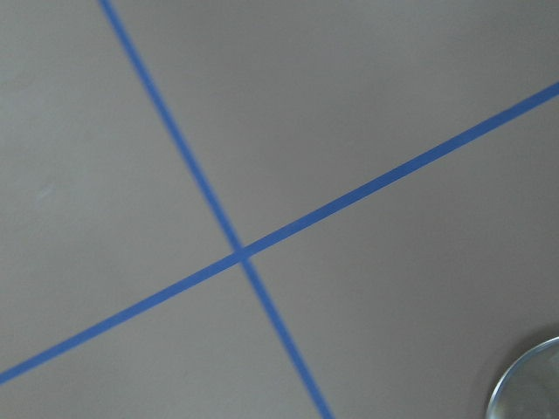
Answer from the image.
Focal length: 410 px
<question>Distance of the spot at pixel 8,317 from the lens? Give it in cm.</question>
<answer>The spot at pixel 8,317 sits 40.6 cm from the camera.</answer>
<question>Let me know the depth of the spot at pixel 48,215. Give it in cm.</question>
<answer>The camera sees the spot at pixel 48,215 at a depth of 40.2 cm.</answer>
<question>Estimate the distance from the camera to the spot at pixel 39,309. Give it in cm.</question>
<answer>The spot at pixel 39,309 lies at roughly 40.2 cm from the camera.</answer>
